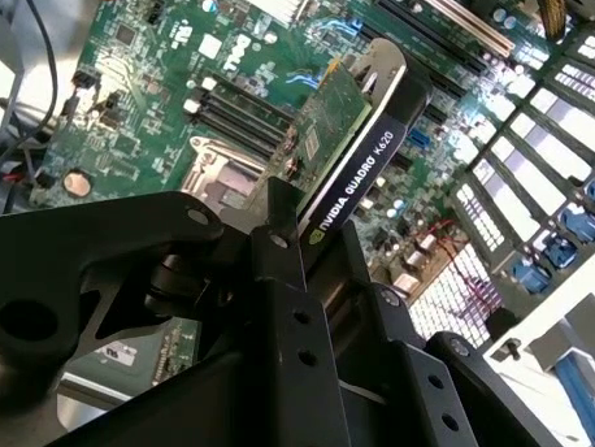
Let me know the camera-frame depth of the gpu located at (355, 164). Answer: 132mm
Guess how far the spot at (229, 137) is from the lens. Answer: 382mm
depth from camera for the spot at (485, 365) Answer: 110mm
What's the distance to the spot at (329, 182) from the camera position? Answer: 132mm
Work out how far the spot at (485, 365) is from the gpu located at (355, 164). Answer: 57mm
